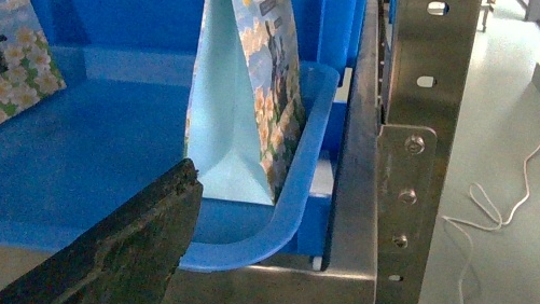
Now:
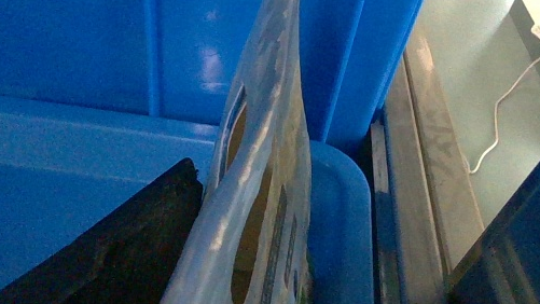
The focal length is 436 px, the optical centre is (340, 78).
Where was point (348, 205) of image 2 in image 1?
[327, 84]
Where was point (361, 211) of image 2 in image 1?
[334, 85]
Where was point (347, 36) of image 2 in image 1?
out of view
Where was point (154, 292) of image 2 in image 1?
on the gripper
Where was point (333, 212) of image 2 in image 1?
[320, 91]
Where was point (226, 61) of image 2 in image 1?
hidden
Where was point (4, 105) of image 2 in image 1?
[139, 50]
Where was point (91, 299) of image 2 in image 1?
on the gripper
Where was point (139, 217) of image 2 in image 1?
on the gripper
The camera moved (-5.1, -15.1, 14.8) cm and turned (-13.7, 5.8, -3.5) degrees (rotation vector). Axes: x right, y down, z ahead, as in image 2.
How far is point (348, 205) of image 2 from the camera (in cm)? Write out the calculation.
Same point in image 1: (327, 84)
Lens distortion: small
Corrected for the turn = (327, 84) rotated by (13.7, -5.8, 3.5) degrees = (284, -25)
Parallax in y = -25 - 205 = -230 px
Pixels from centre = -25 - 78 = -103 px
Depth = (focal length * move down - pixels from centre * move ahead) / parallax = (436 * (-15.1) - (-103) * 14.8) / (-230) = (-6583.6 - (-1524.4)) / (-230) = -5059.2 / (-230) = 22.0 cm
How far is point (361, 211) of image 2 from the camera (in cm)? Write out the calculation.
Same point in image 1: (334, 85)
Lens distortion: small
Corrected for the turn = (334, 85) rotated by (13.7, -5.8, 3.5) degrees = (292, -23)
Parallax in y = -23 - 211 = -234 px
Pixels from centre = -23 - 78 = -101 px
Depth = (focal length * move down - pixels from centre * move ahead) / parallax = (436 * (-15.1) - (-101) * 14.8) / (-234) = (-6583.6 - (-1494.8)) / (-234) = -5088.8 / (-234) = 21.7 cm
